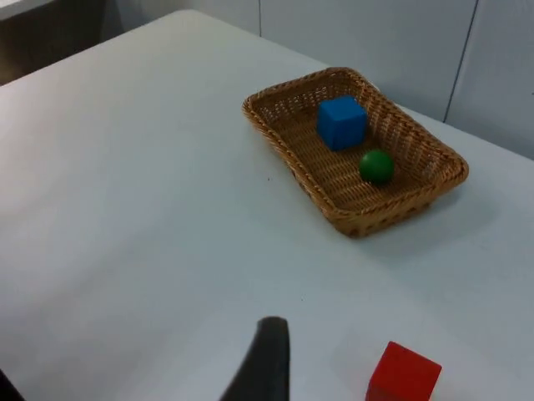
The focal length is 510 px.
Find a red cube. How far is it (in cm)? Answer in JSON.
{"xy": [405, 376], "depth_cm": 44.4}
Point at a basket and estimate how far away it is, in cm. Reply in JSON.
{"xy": [412, 154], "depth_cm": 68.2}
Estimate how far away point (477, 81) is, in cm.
75.7
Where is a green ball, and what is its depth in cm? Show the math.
Position in the image: (377, 166)
Edges: (359, 167), (393, 167)
Size in the image = 393 - 359 = 34 px
Real size ≈ 4.3 cm
Distance from the camera = focal length · real size / size in the image = 510 · 4.3 / 34 = 64.5 cm
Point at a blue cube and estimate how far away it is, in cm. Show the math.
Position in the image: (342, 120)
Edges: (336, 98), (348, 147)
Size in the image = √((348 - 336)² + (147 - 98)²) = 50 px
Real size ≈ 7.0 cm
Distance from the camera = focal length · real size / size in the image = 510 · 7.0 / 50 = 71.4 cm
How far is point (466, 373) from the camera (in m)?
0.50
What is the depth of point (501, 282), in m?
0.58
